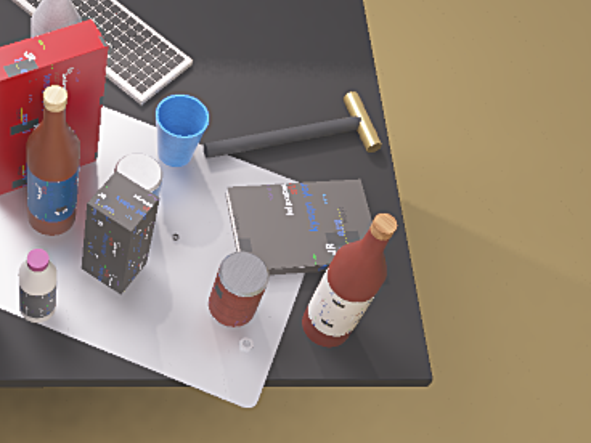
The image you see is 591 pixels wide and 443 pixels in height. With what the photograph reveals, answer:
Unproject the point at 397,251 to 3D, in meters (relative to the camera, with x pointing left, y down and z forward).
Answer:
(-0.162, 0.049, 1.676)

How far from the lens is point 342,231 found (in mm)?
1646

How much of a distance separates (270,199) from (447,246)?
43.56 inches

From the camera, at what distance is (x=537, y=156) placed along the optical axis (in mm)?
2887

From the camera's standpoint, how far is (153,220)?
4.737 feet

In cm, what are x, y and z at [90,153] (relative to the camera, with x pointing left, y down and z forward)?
(32.6, -11.0, 160.9)

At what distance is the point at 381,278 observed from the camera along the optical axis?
140.7 cm

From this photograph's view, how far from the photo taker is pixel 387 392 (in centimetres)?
241.1

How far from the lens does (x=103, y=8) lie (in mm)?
1787

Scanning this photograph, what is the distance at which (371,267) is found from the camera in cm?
138.1

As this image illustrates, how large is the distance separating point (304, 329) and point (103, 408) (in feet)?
2.751

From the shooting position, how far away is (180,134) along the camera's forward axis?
1.683 meters

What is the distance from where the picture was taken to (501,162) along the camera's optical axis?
2.848 m

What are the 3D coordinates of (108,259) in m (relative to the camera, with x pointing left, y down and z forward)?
(0.270, 0.054, 1.459)
